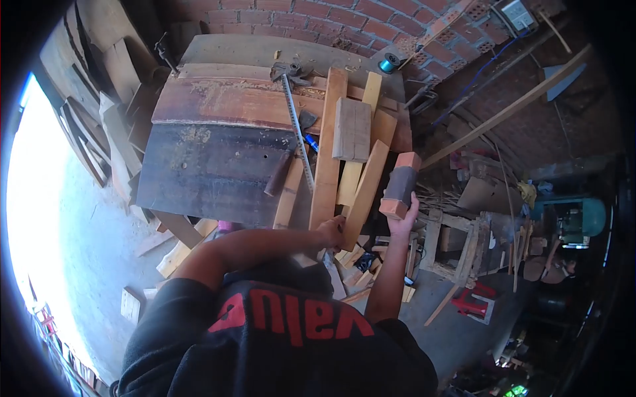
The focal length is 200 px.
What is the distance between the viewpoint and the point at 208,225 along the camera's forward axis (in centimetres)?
115.8

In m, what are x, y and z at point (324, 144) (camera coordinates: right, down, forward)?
(0.017, -0.153, 0.559)

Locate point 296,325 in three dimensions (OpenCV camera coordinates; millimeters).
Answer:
(-26, 149, 206)

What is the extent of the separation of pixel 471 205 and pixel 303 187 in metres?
1.390

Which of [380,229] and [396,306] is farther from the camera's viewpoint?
[380,229]

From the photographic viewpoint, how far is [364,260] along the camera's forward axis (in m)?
1.355

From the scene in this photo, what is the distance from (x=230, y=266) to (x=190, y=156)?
392mm

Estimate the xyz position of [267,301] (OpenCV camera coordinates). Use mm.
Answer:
(-57, 116, 205)

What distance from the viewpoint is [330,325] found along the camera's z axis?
9.11 inches

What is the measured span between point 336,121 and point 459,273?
1259 millimetres

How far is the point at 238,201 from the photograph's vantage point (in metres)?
0.533

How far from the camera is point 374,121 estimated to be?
1.944 feet

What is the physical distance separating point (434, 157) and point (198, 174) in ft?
4.232

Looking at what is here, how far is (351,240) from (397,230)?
0.121 metres

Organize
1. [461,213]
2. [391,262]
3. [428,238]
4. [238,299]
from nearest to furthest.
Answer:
[238,299], [391,262], [461,213], [428,238]

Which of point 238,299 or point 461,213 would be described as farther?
point 461,213

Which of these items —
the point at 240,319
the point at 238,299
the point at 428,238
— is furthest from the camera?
the point at 428,238

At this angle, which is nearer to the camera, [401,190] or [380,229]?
[401,190]

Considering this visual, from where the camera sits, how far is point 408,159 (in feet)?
1.618

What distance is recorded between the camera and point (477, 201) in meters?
1.219

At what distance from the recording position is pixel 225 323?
0.500ft

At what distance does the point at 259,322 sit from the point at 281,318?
3.3 cm

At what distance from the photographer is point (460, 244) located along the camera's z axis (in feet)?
4.183
